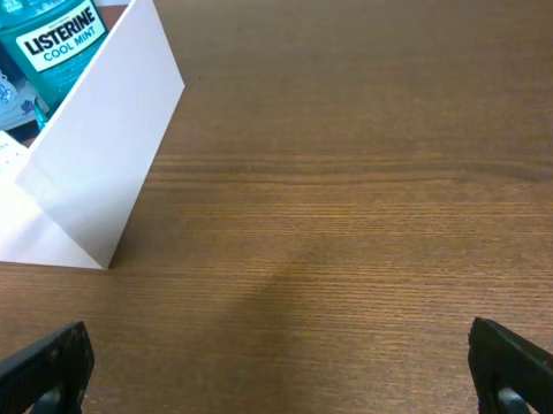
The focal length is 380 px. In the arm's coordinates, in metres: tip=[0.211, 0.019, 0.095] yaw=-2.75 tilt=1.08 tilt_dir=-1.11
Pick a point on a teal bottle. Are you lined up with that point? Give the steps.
Teal bottle: at (50, 32)
Spot straight below the gripper: (299, 410)
Error right in the picture ≈ -0.150 m
Error up in the picture ≈ 0.208 m
Picture right, in the arm's axes = (cos(yaw), sin(yaw)) = (cos(-2.75), sin(-2.75)) = (-0.924, -0.382)
Picture up, in the arm's axes = (-sin(yaw), cos(yaw)) = (0.382, -0.924)
Move = error right · picture right + error up · picture up = -0.150 · (-0.924, -0.382) + 0.208 · (0.382, -0.924) = (0.218, -0.135) m
Target = tip + move = (0.211, 0.019) + (0.218, -0.135) = (0.429, -0.116) m
Distance to move = √(0.218² + (-0.135)²) = 0.256 m
Lined up (within 0.02 m)? 0.256 ≥ 0.02, so no
